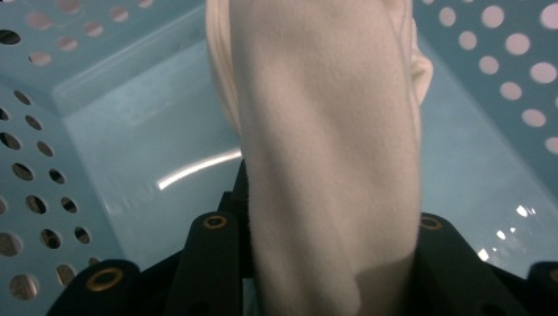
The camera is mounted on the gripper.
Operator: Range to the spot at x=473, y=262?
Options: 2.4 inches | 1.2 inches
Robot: 2.4 inches
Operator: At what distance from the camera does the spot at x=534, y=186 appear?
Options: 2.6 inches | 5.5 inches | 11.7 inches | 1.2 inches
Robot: 5.5 inches
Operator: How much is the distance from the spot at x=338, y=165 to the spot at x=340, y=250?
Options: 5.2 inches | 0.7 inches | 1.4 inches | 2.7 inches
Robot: 0.7 inches
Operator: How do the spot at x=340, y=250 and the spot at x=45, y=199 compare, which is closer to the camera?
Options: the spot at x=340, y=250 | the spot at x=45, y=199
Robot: the spot at x=340, y=250
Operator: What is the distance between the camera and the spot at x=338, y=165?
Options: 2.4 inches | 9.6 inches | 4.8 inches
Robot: 2.4 inches
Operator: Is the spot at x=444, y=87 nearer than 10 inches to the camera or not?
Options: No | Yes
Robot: Yes
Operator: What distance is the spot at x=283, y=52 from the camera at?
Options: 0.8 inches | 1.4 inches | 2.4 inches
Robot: 2.4 inches
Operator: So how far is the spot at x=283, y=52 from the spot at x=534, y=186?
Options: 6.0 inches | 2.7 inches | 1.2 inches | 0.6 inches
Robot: 6.0 inches
